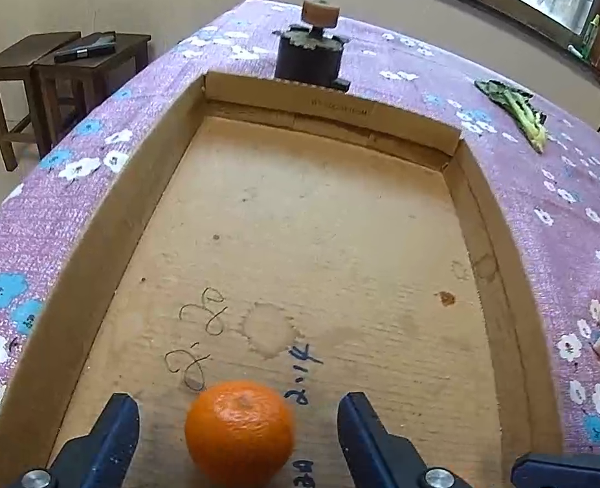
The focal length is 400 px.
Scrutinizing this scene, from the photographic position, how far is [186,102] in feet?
0.80

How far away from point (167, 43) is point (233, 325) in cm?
140.3

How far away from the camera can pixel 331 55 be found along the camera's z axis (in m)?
0.32

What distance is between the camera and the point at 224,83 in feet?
0.90

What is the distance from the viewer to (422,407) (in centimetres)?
16.0

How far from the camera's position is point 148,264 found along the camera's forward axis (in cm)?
18.1

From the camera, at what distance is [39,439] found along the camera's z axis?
103mm

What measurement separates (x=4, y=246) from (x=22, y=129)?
153.9cm

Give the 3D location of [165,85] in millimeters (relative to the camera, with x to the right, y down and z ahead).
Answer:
(-108, -137, 307)

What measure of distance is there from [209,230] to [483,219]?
0.561 feet

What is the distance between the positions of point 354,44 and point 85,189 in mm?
460

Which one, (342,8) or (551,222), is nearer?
(551,222)

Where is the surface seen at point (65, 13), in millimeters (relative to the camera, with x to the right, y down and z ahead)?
(-839, -931, 1155)

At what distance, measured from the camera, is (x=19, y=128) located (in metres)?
1.25

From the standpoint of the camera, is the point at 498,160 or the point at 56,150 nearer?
the point at 56,150

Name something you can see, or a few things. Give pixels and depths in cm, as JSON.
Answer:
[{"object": "shallow cardboard tray", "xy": [102, 235], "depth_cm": 15.4}]

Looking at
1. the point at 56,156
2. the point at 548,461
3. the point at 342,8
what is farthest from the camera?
the point at 342,8

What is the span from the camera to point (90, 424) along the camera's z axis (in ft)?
0.40
